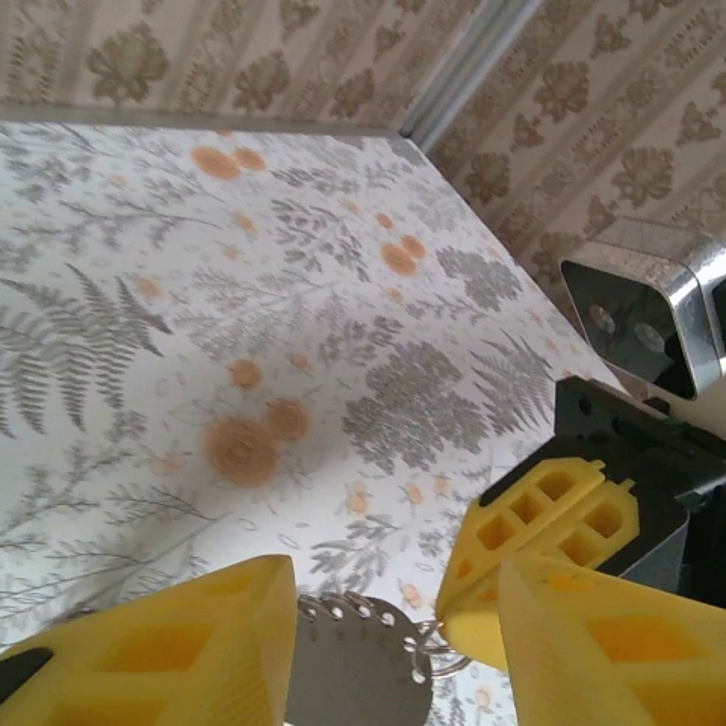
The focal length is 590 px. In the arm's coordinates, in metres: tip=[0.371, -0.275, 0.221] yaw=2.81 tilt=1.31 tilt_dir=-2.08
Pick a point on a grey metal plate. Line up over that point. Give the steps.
Grey metal plate: pixel (356, 673)
Spot straight below the gripper: below the picture
Error right in the picture: about 0.036 m
Error up in the picture: about 0.013 m
Picture right, in the arm's axes = (cos(yaw), sin(yaw)) = (cos(2.81), sin(2.81)) = (-0.946, 0.326)
Picture up, in the arm's axes = (-sin(yaw), cos(yaw)) = (-0.326, -0.946)
Move = error right * picture right + error up * picture up = 0.036 * (-0.946, 0.326) + 0.013 * (-0.326, -0.946) = (-0.038, -0.001) m
New position = tip + move = (0.371, -0.275) + (-0.038, -0.001) = (0.333, -0.276) m
Distance to move = sqrt((-0.038)^2 + (-0.001)^2) = 0.038 m
Lined up before the move (within 0.02 m)? 0.038 >= 0.02, so no
